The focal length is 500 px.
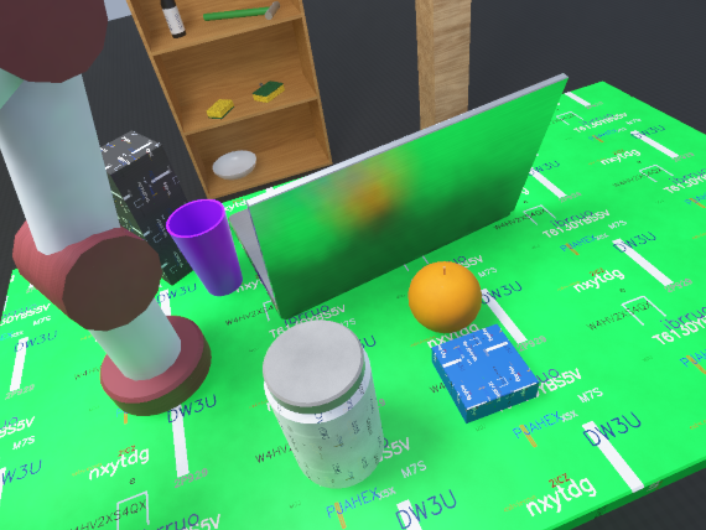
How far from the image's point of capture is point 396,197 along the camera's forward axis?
1.711 feet

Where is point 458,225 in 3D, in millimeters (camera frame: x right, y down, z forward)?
(135, -50, 641)

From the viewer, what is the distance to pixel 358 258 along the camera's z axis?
57.9 centimetres

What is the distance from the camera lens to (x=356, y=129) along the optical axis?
232.4 centimetres

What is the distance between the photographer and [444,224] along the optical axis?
2.030 feet

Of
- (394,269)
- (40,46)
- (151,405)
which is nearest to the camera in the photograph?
(40,46)

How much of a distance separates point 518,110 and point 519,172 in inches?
4.60

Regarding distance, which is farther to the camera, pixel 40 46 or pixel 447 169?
pixel 447 169

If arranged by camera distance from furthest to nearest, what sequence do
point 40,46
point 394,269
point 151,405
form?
point 394,269 > point 151,405 > point 40,46

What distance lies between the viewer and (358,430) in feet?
1.308

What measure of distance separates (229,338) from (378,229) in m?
0.224

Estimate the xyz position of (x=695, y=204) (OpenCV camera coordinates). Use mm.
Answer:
(444, -78, 660)

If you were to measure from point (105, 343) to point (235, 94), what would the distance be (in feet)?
5.735

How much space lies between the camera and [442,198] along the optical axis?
569 millimetres

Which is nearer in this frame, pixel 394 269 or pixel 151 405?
pixel 151 405

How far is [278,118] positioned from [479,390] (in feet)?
6.317

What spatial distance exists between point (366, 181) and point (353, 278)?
0.166m

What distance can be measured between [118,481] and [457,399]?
0.343m

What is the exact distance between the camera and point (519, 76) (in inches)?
97.56

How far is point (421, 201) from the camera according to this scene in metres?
0.551

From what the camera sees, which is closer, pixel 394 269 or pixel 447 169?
pixel 447 169

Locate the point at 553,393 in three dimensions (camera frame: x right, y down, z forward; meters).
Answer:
(0.197, 0.126, 0.499)

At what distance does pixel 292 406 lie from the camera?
0.363m
